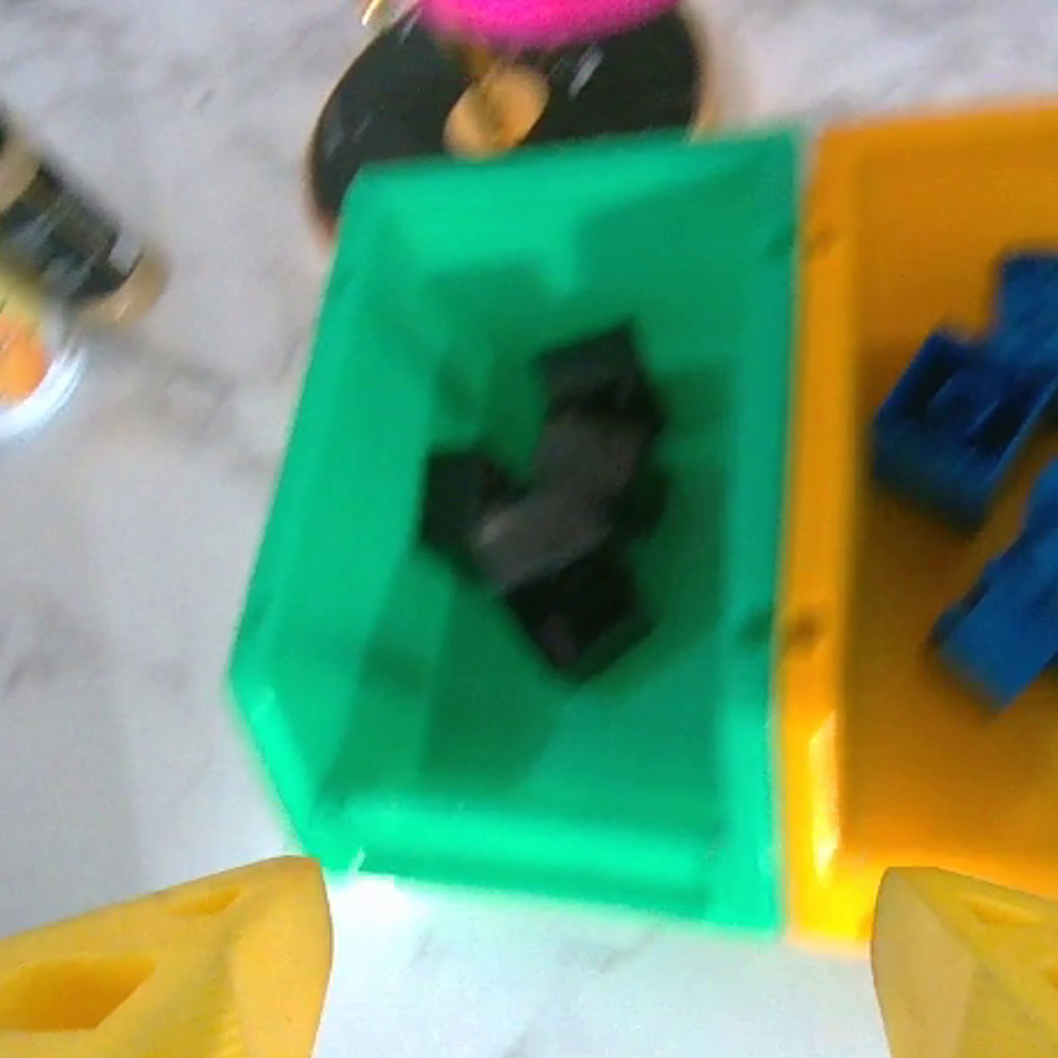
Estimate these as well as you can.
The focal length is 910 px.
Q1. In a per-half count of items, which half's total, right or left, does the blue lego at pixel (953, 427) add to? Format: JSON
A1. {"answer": "right"}

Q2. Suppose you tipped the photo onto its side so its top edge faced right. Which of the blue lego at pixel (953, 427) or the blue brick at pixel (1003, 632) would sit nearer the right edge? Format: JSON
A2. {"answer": "the blue lego"}

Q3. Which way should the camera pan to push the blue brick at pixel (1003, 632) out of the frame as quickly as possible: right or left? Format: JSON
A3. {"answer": "left"}

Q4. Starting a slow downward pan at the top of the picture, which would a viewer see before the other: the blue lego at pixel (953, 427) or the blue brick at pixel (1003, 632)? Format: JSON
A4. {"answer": "the blue lego"}

